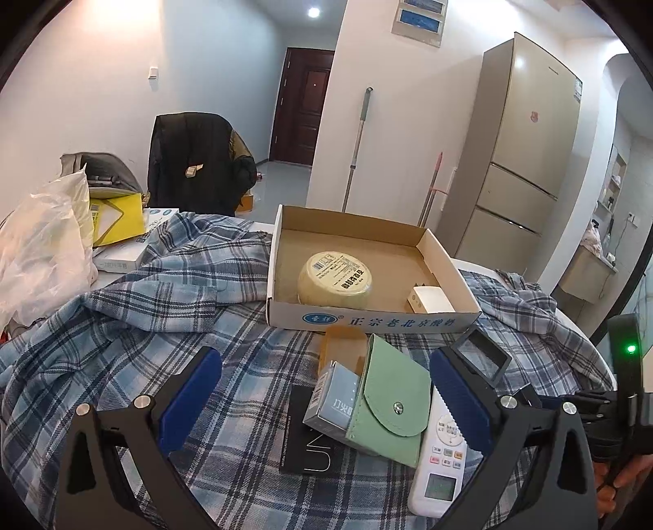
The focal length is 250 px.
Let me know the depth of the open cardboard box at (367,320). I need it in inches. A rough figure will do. Maybe 9in.
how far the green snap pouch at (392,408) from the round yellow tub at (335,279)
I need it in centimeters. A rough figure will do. Just about 12cm.
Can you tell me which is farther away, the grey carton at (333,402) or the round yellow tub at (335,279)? The round yellow tub is more distant.
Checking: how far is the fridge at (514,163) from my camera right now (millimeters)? Its depth is about 892mm.
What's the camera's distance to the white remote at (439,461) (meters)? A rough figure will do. Maybe 0.13m.
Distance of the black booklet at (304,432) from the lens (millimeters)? About 141mm from the camera.
